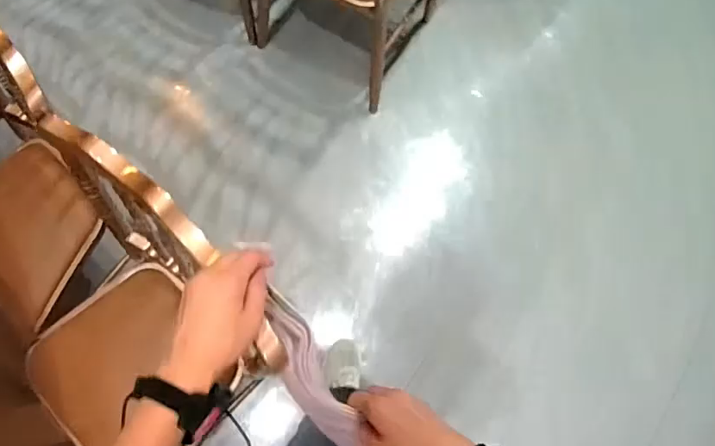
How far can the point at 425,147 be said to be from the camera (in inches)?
62.29

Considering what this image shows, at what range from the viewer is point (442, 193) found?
1541 millimetres

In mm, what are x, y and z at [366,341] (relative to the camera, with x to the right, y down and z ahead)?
(28, 328, 1458)

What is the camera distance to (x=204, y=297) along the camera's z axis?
1.461ft

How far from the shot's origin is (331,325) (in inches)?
55.91

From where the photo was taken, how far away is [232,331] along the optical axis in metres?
0.441

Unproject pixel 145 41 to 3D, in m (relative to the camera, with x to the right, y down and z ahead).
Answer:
(-0.655, -0.586, 1.517)

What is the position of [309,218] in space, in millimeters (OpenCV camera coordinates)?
(-134, -13, 1484)

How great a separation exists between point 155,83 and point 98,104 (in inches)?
7.43

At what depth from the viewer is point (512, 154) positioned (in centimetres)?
156.6

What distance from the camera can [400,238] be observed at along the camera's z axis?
4.938 ft

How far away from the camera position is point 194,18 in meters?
1.566

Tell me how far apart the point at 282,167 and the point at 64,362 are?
0.823 metres

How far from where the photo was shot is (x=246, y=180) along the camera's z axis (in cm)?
150.8
